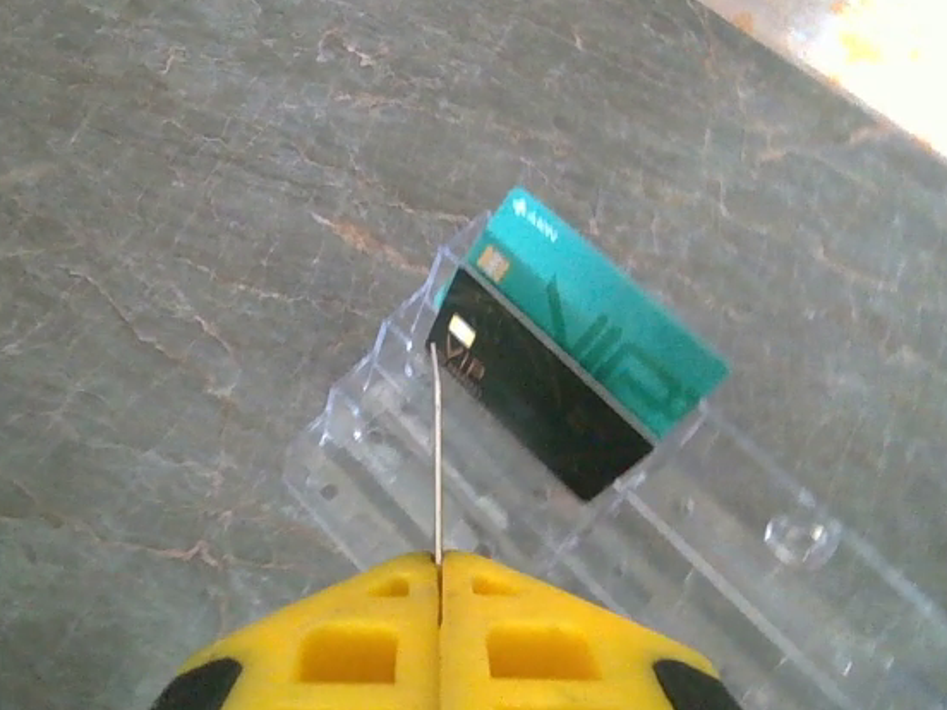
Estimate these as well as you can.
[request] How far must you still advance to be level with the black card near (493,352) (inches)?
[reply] 5.6 in
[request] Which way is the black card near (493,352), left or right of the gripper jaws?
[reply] right
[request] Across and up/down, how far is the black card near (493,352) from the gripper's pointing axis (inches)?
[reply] right 0.7 in, down 1.5 in
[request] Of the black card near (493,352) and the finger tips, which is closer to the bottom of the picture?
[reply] the finger tips
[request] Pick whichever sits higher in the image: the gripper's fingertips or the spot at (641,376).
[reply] the spot at (641,376)
